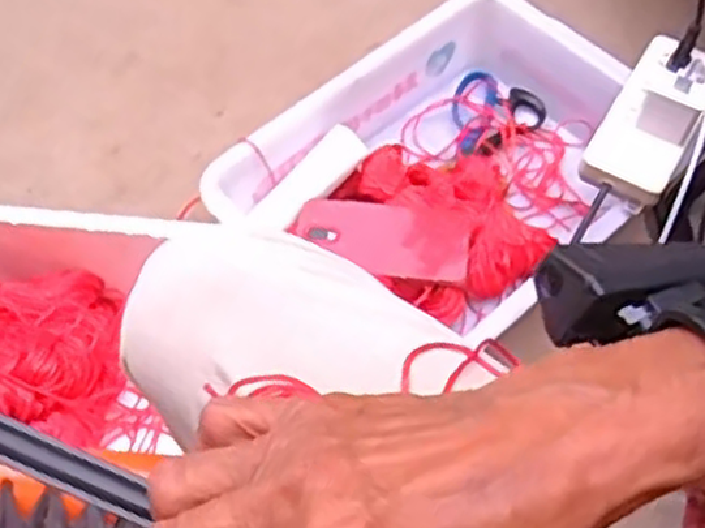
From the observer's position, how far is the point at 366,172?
926 millimetres

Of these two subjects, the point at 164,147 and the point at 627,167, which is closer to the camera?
the point at 627,167

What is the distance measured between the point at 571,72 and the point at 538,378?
0.777m

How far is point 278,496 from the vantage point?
26.4cm

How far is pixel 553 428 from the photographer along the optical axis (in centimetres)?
27.7

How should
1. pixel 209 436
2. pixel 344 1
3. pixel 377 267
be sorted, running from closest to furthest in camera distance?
pixel 209 436 → pixel 377 267 → pixel 344 1

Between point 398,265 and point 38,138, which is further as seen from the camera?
point 38,138

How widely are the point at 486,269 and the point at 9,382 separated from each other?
0.442 m

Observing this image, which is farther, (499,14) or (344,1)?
(344,1)

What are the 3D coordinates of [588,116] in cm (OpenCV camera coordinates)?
(25.3, -15.8, 101.0)

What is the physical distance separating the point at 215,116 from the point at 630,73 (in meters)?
0.450

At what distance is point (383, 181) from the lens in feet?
3.031

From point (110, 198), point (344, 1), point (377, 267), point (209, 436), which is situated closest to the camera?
point (209, 436)

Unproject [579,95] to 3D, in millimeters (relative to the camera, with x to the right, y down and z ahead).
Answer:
(243, -180, 1010)

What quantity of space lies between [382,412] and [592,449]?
63 millimetres

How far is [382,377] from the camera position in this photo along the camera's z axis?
0.397 m

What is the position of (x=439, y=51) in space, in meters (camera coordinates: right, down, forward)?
(0.095, -0.231, 1.021)

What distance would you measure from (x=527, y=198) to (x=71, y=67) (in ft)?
1.813

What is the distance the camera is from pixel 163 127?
3.421ft

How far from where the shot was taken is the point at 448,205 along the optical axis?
3.008 feet

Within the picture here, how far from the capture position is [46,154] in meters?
1.012

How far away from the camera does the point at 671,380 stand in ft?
0.927

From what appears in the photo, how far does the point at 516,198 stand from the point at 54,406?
1.704ft
